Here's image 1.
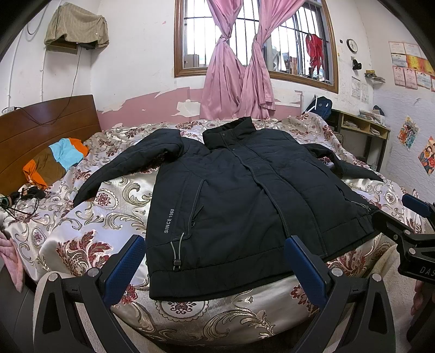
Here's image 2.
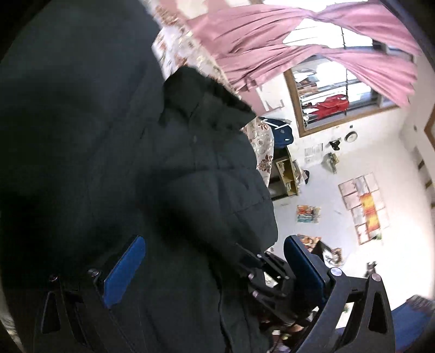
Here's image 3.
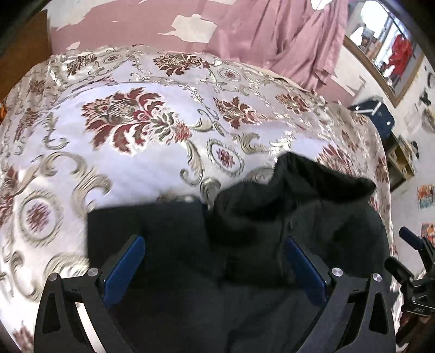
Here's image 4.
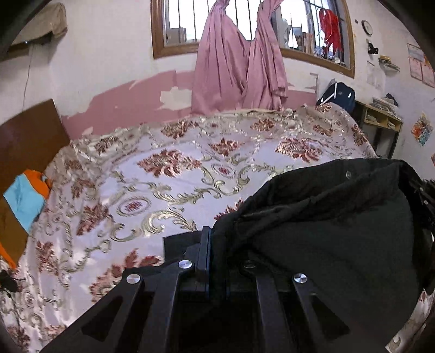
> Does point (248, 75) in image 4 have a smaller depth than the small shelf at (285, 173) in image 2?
yes
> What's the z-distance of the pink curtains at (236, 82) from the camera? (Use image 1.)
roughly 1241 mm
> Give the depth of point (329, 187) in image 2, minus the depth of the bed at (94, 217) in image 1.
1713 mm
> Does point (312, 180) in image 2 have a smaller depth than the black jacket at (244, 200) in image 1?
no
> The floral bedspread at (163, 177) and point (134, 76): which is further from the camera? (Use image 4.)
point (134, 76)
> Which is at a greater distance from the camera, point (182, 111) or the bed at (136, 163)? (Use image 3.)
point (182, 111)
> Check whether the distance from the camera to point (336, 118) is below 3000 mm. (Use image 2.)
yes
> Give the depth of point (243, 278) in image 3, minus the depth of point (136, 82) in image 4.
-718 mm
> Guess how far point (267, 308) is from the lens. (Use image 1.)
roughly 186 mm
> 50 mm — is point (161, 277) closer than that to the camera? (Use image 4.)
no
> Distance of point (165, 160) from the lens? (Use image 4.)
roughly 491 mm
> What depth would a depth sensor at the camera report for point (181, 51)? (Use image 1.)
roughly 1111 mm
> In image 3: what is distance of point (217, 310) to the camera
roughly 119 mm
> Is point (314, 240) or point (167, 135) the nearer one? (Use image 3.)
point (314, 240)
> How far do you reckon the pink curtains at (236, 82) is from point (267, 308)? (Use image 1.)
roughly 1530 mm
